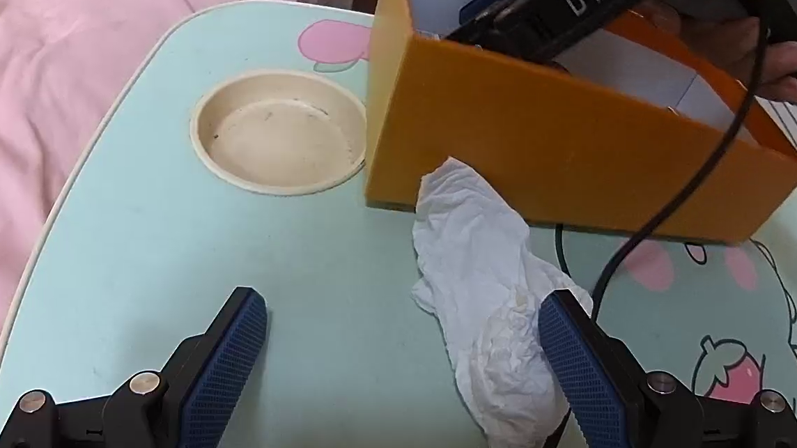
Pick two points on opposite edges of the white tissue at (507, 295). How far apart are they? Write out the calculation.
Physical size ≈ 4.0 cm
Opposite edges: (442, 327), (559, 270)
Size in pixels = √((559 − 442)² + (327 − 270)²) = 130 px
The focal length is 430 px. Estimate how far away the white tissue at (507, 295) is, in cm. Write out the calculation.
Depth = focal length × physical size ÷ size in pixels = 430 × 4.0 ÷ 130 = 13.2 cm
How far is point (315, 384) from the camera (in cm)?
11.2
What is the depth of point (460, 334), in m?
0.123
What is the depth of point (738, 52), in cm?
12.3
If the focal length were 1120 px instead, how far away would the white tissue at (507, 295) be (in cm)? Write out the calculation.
Depth = focal length × physical size ÷ size in pixels = 1120 × 4.0 ÷ 130 = 34.5 cm
